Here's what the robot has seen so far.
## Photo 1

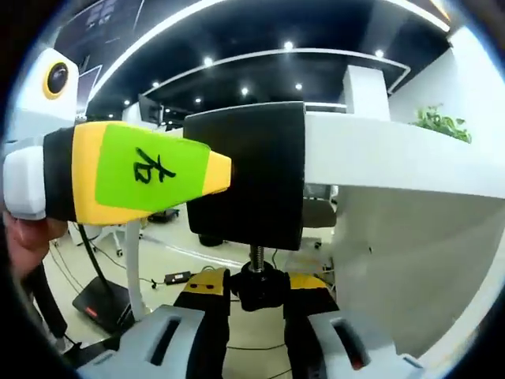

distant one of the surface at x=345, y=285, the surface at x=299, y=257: surface at x=299, y=257
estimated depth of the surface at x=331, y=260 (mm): 1068
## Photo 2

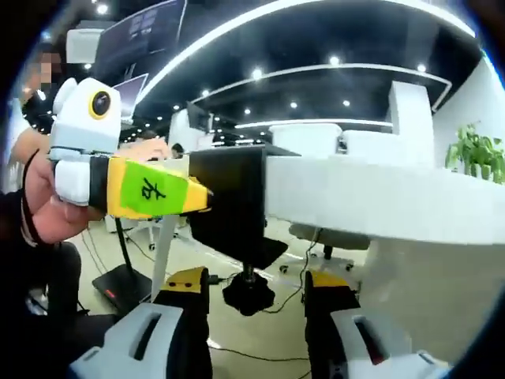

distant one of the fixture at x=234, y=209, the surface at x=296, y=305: surface at x=296, y=305
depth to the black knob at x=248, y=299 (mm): 101
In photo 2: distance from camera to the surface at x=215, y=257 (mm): 1279
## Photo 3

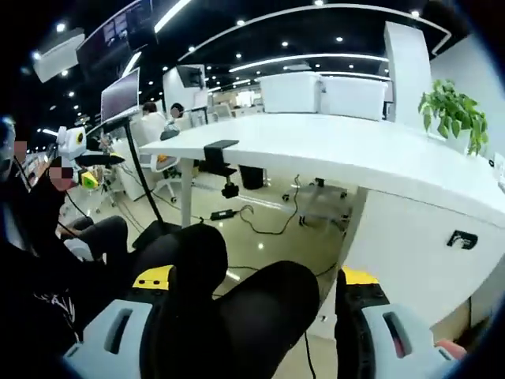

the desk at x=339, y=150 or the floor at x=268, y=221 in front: desk
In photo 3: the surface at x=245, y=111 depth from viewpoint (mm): 3159
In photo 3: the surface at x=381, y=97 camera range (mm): 641
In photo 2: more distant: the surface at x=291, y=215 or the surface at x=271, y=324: surface at x=271, y=324
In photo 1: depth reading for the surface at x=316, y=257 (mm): 1131
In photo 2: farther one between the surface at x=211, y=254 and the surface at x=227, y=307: surface at x=211, y=254
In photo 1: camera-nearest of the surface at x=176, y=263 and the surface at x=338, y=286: surface at x=338, y=286
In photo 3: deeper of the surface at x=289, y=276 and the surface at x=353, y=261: surface at x=289, y=276
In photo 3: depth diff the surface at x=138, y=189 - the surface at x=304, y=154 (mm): 1554
